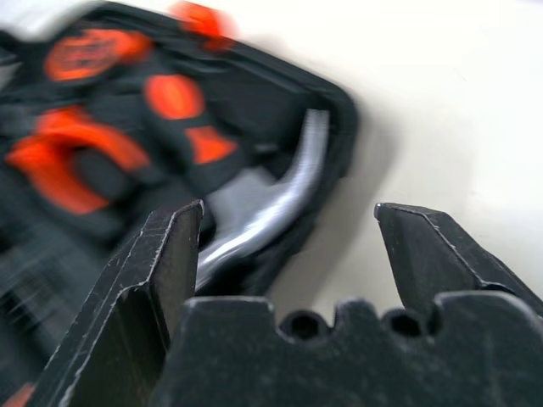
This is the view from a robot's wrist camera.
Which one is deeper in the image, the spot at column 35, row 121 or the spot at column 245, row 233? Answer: The spot at column 35, row 121
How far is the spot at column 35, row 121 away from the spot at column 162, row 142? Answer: 89 mm
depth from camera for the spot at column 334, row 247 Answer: 149 mm
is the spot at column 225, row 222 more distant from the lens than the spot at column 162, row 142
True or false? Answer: False
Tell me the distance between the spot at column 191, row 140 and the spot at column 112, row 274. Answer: 117 mm
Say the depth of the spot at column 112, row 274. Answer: 63 mm
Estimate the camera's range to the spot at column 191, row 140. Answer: 171 mm
